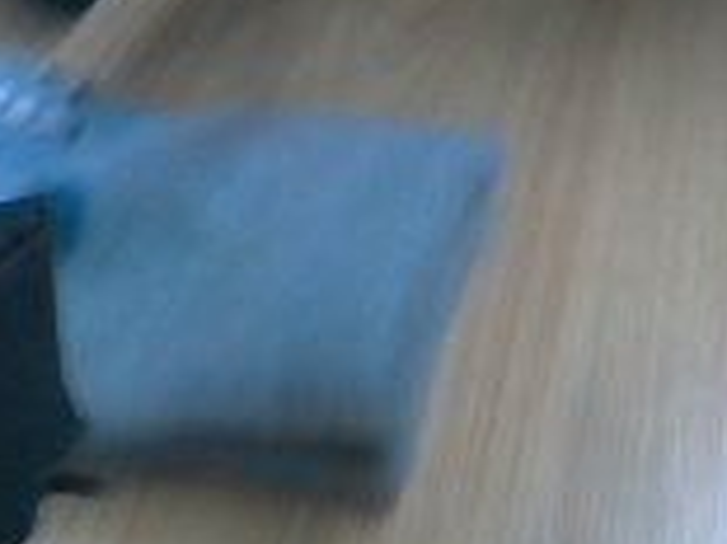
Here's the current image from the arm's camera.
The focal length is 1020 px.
The camera's distance to the blue glove at (241, 293) comes out to 15.6 cm.
The distance from the camera to pixel (405, 30) is 22.3 cm.
In the real scene, the blue glove at (241, 293) and pixel (349, 96) are separated by 6.7 cm, point to point.
Along the camera's viewing axis, pixel (199, 105) is 20.6 cm out.
Looking at pixel (349, 96) and pixel (152, 189), the one further back is pixel (349, 96).
The 3D distance between pixel (405, 30) and pixel (100, 377) comes to 11.1 cm.
Pixel (405, 222) has a depth from the camera of 16.6 cm.
